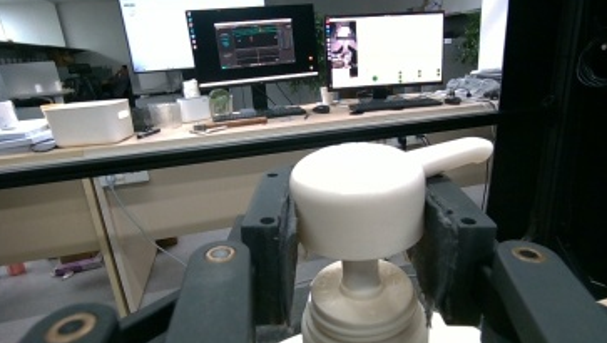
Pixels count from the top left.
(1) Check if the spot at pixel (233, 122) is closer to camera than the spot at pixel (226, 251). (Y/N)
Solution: N
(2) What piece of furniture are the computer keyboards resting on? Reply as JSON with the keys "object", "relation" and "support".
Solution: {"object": "keyboards", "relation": "on", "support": "desk"}
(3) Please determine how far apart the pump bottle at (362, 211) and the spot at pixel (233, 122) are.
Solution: 5 feet
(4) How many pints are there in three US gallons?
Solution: There are 24 US pints in three US gallons.
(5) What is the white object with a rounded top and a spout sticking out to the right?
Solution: It is the pump head of a dispenser bottle.
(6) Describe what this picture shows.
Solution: A dark gripper is around a white pump dispenser, with a desk holding computer monitors and assorted items in the background.
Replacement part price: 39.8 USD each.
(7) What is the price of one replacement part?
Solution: One replacement part costs 39.8 USD.
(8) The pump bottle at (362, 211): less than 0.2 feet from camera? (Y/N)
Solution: N
